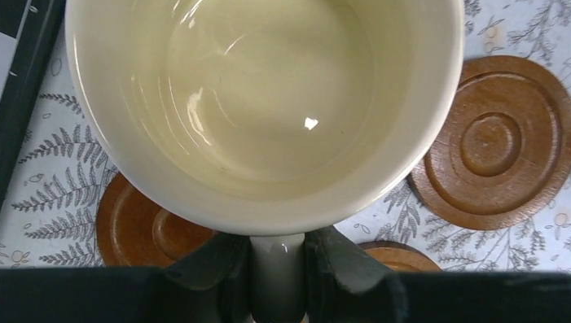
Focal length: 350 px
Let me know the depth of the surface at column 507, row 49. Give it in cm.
Estimated at 21.5 cm.
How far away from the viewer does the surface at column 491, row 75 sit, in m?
Around 0.207 m.
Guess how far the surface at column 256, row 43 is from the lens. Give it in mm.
The depth is 112 mm.
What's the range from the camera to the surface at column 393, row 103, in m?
0.094 m.
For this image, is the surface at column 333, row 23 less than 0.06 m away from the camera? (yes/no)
No
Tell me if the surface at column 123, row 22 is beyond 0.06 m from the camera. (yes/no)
Yes
